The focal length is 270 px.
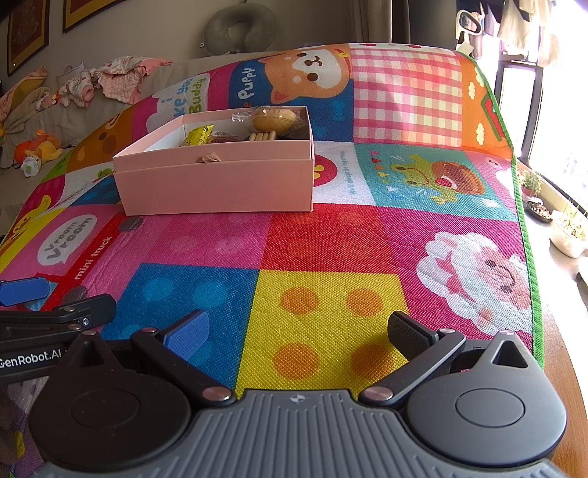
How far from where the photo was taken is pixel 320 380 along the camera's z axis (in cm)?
12.9

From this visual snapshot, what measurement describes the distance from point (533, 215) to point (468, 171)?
12.0 centimetres

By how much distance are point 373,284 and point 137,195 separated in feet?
0.760

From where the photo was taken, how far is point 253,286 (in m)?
0.181

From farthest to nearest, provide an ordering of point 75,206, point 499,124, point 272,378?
1. point 499,124
2. point 75,206
3. point 272,378

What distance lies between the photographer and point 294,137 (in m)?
0.307

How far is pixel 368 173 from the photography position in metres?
0.332

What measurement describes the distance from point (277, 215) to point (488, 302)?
0.637 feet

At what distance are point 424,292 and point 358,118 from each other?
0.304 metres

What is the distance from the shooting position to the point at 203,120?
1.180 ft

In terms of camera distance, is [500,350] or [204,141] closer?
[500,350]

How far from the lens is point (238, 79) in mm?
383

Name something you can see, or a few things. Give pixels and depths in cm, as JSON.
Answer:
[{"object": "bun", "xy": [274, 120], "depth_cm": 29.8}, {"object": "mat", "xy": [331, 294], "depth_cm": 17.6}, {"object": "yellow packet", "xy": [199, 135], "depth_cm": 30.1}]

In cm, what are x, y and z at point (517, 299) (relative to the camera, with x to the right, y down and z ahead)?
(17.5, 4.1, 16.4)

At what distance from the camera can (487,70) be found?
6.847 ft

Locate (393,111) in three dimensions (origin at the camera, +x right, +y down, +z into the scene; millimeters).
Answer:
(148, -211, 371)

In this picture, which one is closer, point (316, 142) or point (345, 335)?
point (345, 335)

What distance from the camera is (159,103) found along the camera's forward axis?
40.5 centimetres
